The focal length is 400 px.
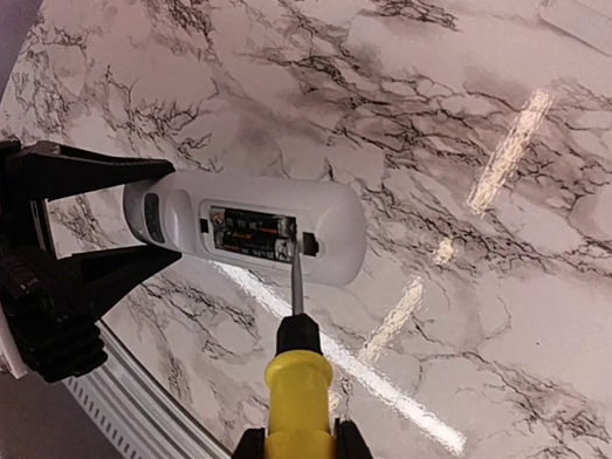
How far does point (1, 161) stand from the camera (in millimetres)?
142

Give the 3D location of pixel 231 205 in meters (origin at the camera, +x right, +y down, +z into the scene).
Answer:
(-0.033, -0.011, 0.176)

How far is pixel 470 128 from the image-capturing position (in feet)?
0.797

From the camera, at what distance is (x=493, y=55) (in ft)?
0.770

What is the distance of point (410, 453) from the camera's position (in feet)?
0.848

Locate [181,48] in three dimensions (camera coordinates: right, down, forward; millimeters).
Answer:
(-111, -165, 331)

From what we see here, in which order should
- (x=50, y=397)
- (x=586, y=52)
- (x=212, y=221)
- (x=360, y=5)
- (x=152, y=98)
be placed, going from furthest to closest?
(x=50, y=397) → (x=152, y=98) → (x=360, y=5) → (x=586, y=52) → (x=212, y=221)

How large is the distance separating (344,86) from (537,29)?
145 mm

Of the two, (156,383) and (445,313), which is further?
(156,383)

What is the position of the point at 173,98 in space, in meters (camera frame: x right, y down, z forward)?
(-0.117, -0.117, 0.333)

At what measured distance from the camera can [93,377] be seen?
38.3cm

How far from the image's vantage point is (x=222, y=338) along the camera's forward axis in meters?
0.316

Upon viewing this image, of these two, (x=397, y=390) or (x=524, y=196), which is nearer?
(x=524, y=196)

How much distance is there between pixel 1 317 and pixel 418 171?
240 mm

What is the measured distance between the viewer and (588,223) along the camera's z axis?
21.4cm

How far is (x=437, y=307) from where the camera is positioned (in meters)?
0.253

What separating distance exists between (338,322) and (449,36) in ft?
0.704

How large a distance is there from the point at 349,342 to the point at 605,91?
0.249 meters

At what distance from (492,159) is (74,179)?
0.782 ft

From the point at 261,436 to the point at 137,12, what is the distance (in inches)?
16.55

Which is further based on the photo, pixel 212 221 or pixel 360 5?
pixel 360 5

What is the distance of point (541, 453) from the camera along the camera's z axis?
0.728 ft

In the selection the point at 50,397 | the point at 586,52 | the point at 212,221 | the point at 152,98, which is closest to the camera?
the point at 212,221
